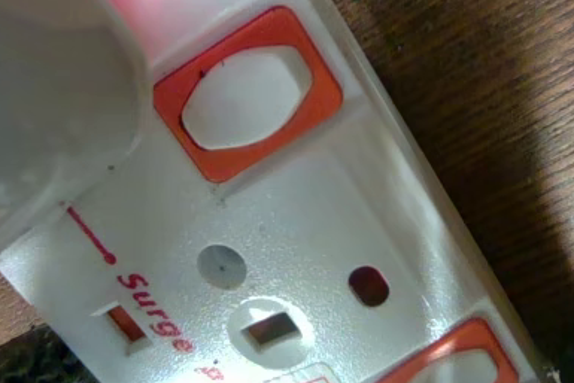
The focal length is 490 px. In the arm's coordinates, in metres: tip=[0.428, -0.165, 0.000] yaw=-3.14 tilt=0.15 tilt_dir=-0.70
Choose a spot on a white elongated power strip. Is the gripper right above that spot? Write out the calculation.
White elongated power strip: at (260, 282)
Where the gripper would land: (339, 334)
Error right in the picture ≈ -0.009 m
Error up in the picture ≈ 0.024 m
Picture right, in the arm's axes = (cos(yaw), sin(yaw)) = (cos(-3.14), sin(-3.14)) = (-1.000, -0.002)
Picture up, in the arm's axes = (-sin(yaw), cos(yaw)) = (0.002, -1.000)
Move = error right * picture right + error up * picture up = -0.009 * (-1.000, -0.002) + 0.024 * (0.002, -1.000) = (0.009, -0.024) m
Goal = tip + move = (0.428, -0.165) + (0.009, -0.024) = (0.437, -0.189) m
Distance to move = sqrt(0.009^2 + (-0.024)^2) = 0.026 m
Lined up (within 0.02 m)? 0.026 >= 0.02, so no
